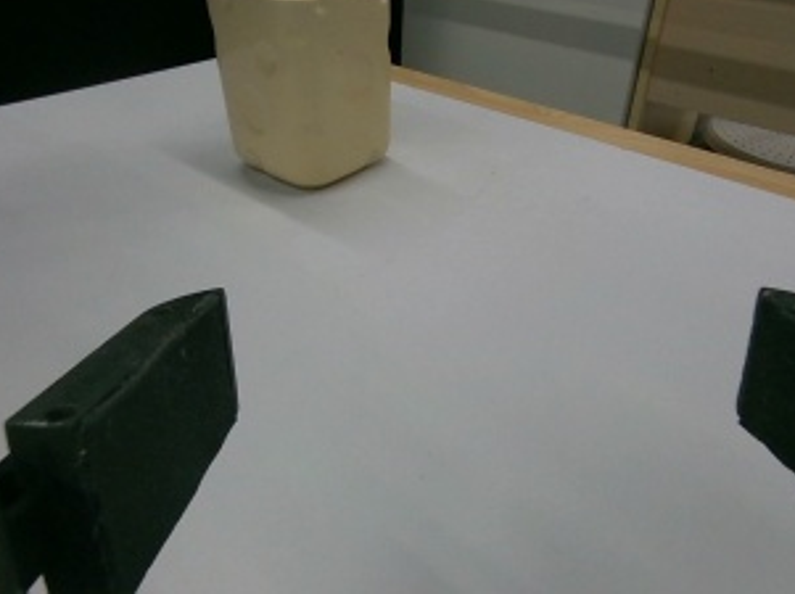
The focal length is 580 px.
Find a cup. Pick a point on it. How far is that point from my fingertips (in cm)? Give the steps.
Where the fingertips would meet: at (482, 310), depth ≈ 11.2 cm
Cup: at (299, 19), depth ≈ 28.5 cm
Forward = object depth − fingertip depth = 28.5 − 11.2 = 17.3 cm
Right of the fingertips ≈ -7.7 cm
Down from the fingertips ≈ -13.5 cm
Distance = √(forward² + right² + down²) = √(17.3² + (-7.7)² + (-13.5)²) = 23.3 cm
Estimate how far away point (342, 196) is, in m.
0.342
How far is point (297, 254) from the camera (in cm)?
29.0
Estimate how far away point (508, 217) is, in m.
0.329
